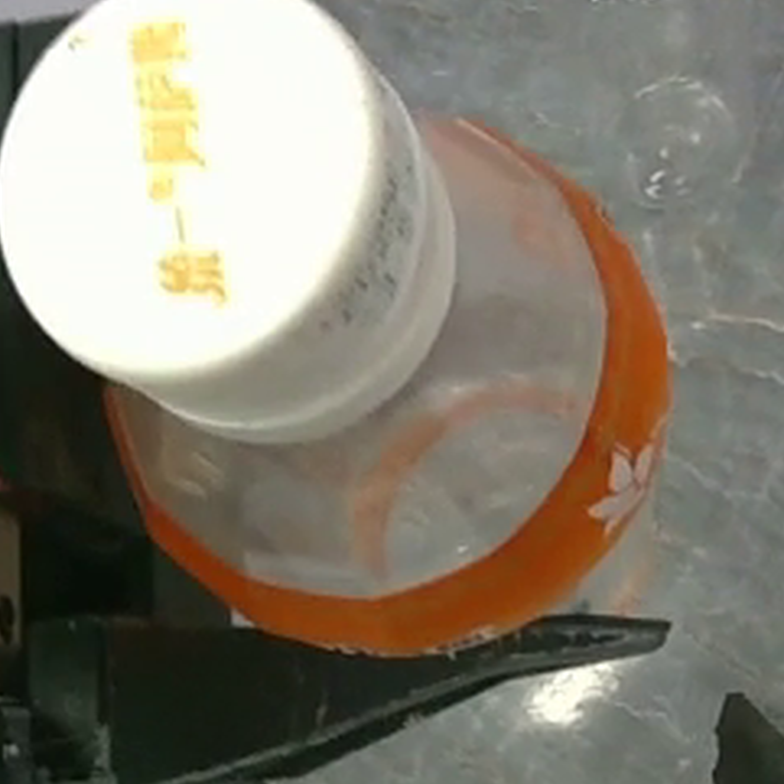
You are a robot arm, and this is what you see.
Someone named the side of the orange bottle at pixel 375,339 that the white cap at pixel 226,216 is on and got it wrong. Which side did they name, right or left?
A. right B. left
A
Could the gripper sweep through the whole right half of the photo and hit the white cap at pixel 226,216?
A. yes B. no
B
